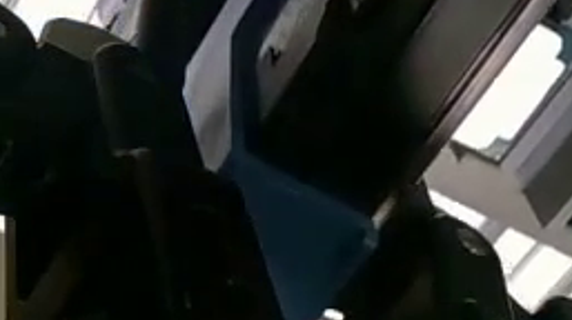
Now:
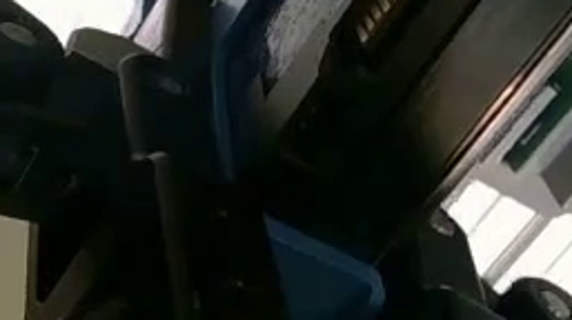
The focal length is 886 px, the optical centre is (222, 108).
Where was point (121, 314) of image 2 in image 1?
on the gripper
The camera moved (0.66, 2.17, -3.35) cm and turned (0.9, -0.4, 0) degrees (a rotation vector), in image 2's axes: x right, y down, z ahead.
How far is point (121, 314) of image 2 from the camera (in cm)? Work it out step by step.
In image 1: it moves with the camera, so can't triangulate
Depth by eye ≈ 8.7 cm
